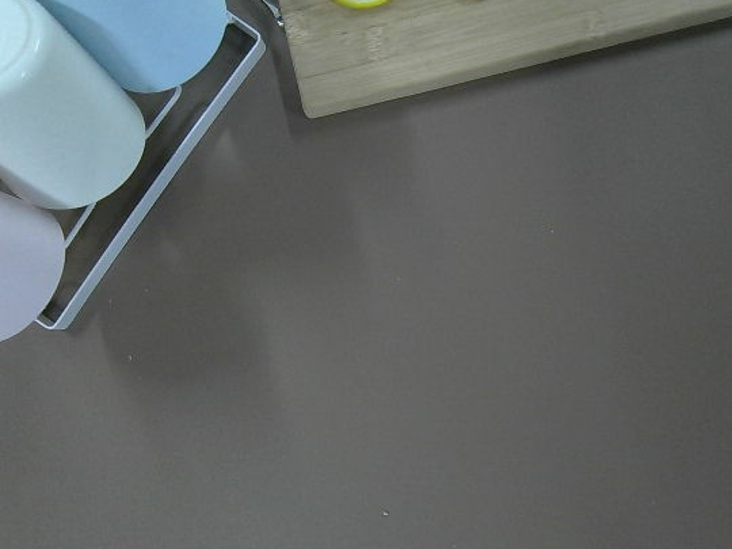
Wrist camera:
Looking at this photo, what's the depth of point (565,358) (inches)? ~15.0 in
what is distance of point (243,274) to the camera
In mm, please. ~404 mm
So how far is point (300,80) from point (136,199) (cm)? ~13.0 cm
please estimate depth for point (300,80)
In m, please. ~0.399 m
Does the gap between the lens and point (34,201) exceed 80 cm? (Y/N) N
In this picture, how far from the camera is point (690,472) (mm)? ~366 mm
